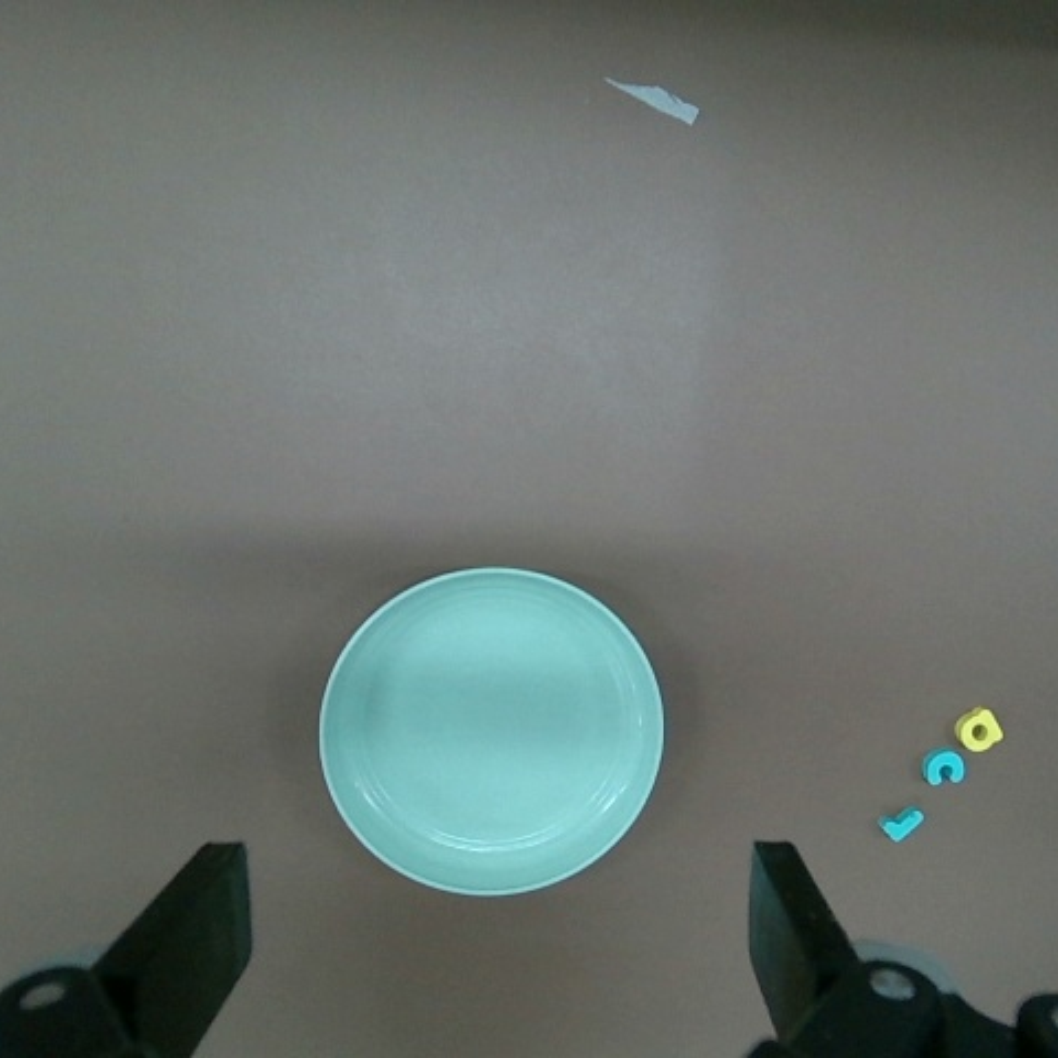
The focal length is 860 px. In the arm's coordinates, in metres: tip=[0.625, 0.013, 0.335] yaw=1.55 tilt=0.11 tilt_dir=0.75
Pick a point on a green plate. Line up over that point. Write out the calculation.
Green plate: pixel (492, 717)
Spot straight below the gripper: (492, 547)
Error right in the picture ≈ -0.003 m
Error up in the picture ≈ -0.103 m
Picture right, in the arm's axes = (cos(yaw), sin(yaw)) = (cos(1.55), sin(1.55)) = (0.021, 1.000)
Picture up, in the arm's axes = (-sin(yaw), cos(yaw)) = (-1.000, 0.021)
Move = error right * picture right + error up * picture up = -0.003 * (0.021, 1.000) + (-0.103) * (-1.000, 0.021) = (0.103, -0.005) m
Target = tip + move = (0.625, 0.013) + (0.103, -0.005) = (0.728, 0.008) m
Distance to move = sqrt(0.103^2 + (-0.005)^2) = 0.103 m
Lined up already (within 0.02 m)? 0.103 >= 0.02, so no
